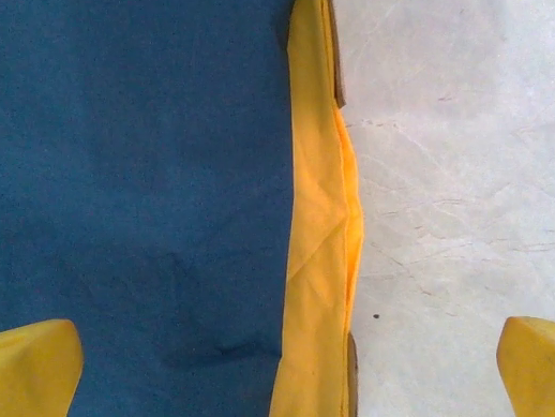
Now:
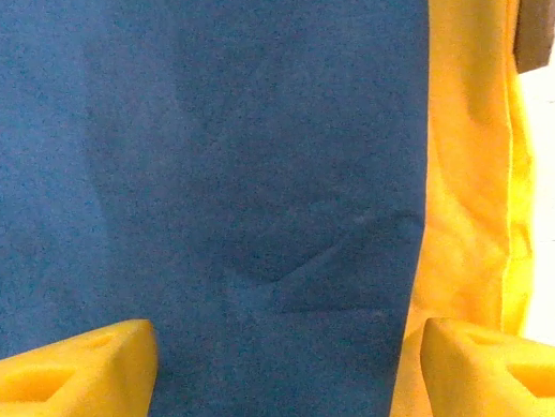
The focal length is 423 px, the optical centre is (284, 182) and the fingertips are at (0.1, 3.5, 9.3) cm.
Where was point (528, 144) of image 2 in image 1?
[351, 149]
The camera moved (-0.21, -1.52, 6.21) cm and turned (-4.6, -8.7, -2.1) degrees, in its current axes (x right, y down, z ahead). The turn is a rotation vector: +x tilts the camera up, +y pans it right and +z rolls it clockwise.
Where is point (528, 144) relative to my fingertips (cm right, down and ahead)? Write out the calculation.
In image 1: (351, 149)
Lens distortion: small
Corrected for the turn = (351, 149) rotated by (4.6, 8.7, 2.1) degrees = (422, 116)
Shift in x = 422 - 528 = -106 px
Pixels from centre = 422 - 284 = 138 px
Depth = (focal length * move right - pixels from centre * move ahead) / shift = (423 * (-0.21) - 138 * 6.21) / (-106) = (-88.83 - 856.98) / (-106) = -945.81 / (-106) = 8.9 cm
Right of the camera = (x - centre x) * depth / focal length = (528 - 284) * 8.9 / 423 = 5.1 cm
Down from the camera = (y - centre y) * depth / focal length = (144 - 182) * 8.9 / 423 = -0.8 cm
From the fingertips = (right, down, depth) - fingertips = (5.1, -0.8, 8.9) - (0.1, 3.5, 9.3) = (5.0, -4.3, -0.4) cm
If I closed now, would that point be between the fingertips? no
